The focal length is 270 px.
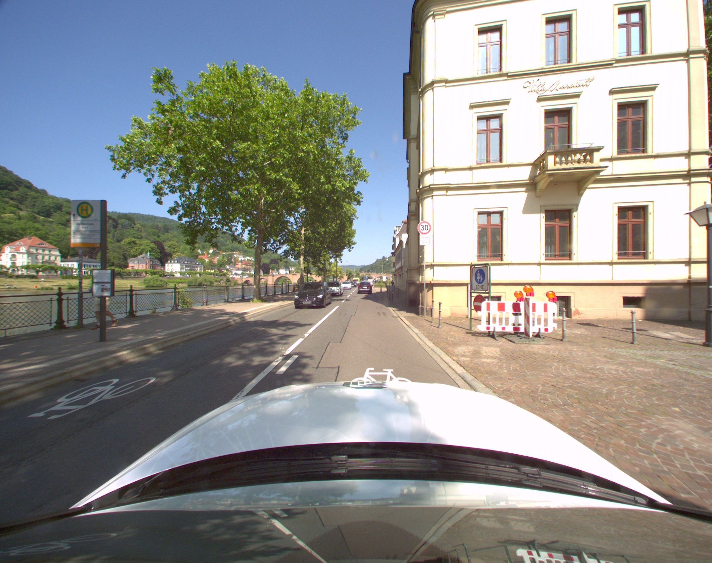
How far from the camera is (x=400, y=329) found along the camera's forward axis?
28.8 ft

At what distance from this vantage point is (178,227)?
18376 millimetres

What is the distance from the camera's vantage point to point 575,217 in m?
10.9

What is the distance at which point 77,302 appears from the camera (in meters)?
8.86

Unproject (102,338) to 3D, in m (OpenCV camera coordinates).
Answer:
(-6.89, 1.53, 7.09)

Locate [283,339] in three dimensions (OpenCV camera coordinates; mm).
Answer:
(-2099, 1576, 7189)

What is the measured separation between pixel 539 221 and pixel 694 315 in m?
6.54

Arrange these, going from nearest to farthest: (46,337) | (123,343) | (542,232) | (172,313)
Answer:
(123,343) → (46,337) → (542,232) → (172,313)

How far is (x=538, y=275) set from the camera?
11.2 m

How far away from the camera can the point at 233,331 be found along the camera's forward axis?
8899 mm

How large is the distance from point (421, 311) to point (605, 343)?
20.6ft

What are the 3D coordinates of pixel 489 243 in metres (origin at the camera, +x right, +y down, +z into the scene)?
(5.60, -1.56, 11.60)

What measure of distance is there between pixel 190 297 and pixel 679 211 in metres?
22.6

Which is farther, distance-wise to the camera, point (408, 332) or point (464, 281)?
point (464, 281)

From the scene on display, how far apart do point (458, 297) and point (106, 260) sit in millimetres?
11735

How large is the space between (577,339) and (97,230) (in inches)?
507

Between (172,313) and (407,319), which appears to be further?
(172,313)

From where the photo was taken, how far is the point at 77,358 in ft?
17.1

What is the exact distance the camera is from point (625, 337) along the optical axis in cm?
760

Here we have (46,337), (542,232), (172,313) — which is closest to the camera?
(46,337)

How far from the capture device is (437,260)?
462 inches

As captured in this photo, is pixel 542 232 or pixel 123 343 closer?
pixel 123 343

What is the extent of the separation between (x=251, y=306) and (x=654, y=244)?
61.9 feet
